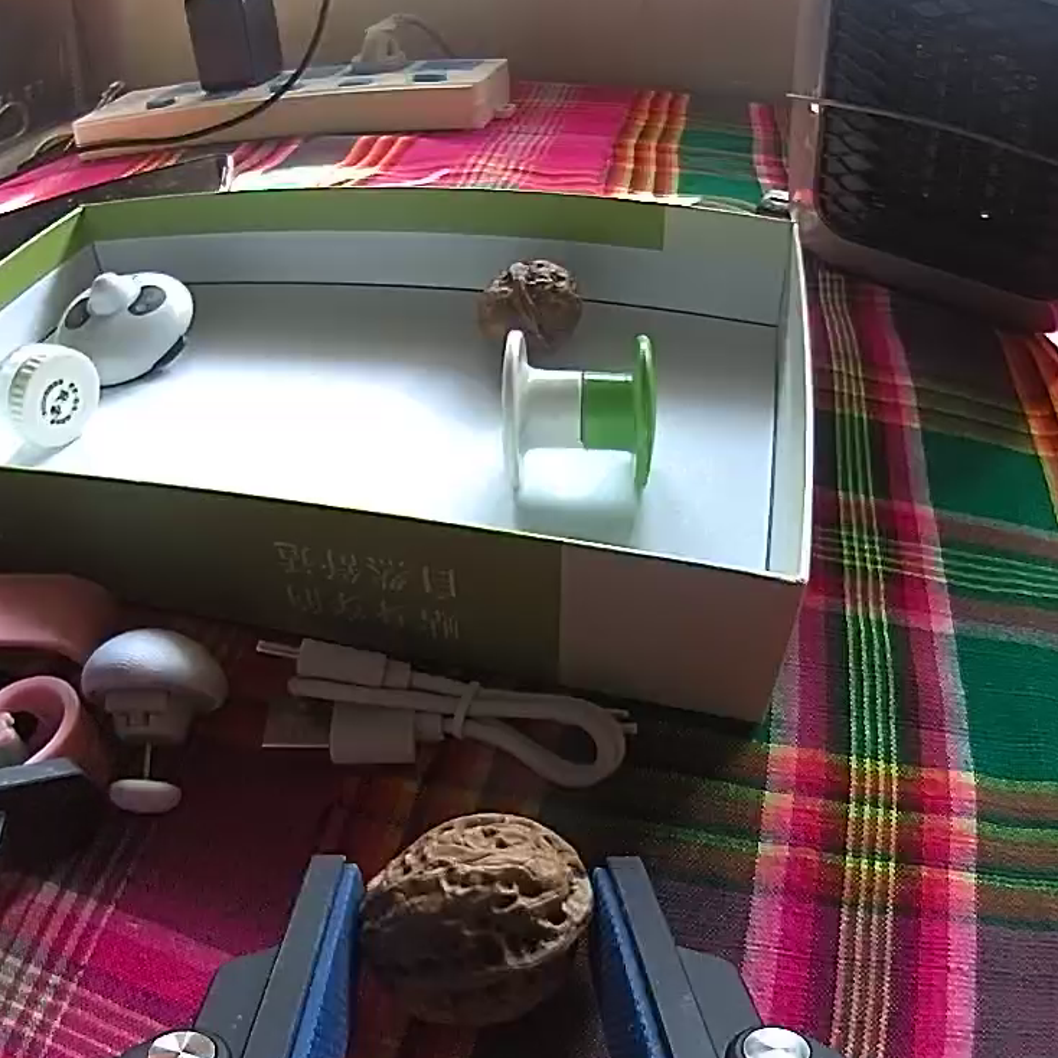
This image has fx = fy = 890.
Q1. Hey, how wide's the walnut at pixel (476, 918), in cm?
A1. 3.0 cm

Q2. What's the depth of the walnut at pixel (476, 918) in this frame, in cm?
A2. 10.6 cm

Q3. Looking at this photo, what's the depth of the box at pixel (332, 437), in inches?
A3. 8.4 in

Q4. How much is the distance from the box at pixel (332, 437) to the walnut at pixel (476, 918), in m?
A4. 0.141 m

